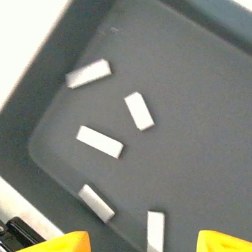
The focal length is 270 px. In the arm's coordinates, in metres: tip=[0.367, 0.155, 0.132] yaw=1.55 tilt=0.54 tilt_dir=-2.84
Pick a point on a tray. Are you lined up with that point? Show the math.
Tray: pixel (10, 150)
Spot straight below the gripper: (170, 196)
Offset right in the picture ≈ -0.126 m
Offset up in the picture ≈ 0.037 m
Picture right, in the arm's axes = (cos(yaw), sin(yaw)) = (cos(1.55), sin(1.55)) = (0.021, 1.000)
Picture up, in the arm's axes = (-sin(yaw), cos(yaw)) = (-1.000, 0.021)
Move = offset right × picture right + offset up × picture up = -0.126 × (0.021, 1.000) + 0.037 × (-1.000, 0.021) = (-0.040, -0.125) m
Goal = tip + move = (0.367, 0.155) + (-0.040, -0.125) = (0.327, 0.030) m
Distance to move = √((-0.040)² + (-0.125)²) = 0.131 m
Lined up (within 0.02 m)? 0.131 ≥ 0.02, so no
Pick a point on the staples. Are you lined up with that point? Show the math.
Staples: pixel (101, 143)
Spot straight below the gripper: (170, 196)
Offset right in the picture ≈ -0.053 m
Offset up in the picture ≈ 0.041 m
Picture right, in the arm's axes = (cos(yaw), sin(yaw)) = (cos(1.55), sin(1.55)) = (0.021, 1.000)
Picture up, in the arm's axes = (-sin(yaw), cos(yaw)) = (-1.000, 0.021)
Move = offset right × picture right + offset up × picture up = -0.053 × (0.021, 1.000) + 0.041 × (-1.000, 0.021) = (-0.042, -0.052) m
Goal = tip + move = (0.367, 0.155) + (-0.042, -0.052) = (0.325, 0.103) m
Distance to move = √((-0.042)² + (-0.052)²) = 0.067 m
Lined up (within 0.02 m)? 0.067 ≥ 0.02, so no
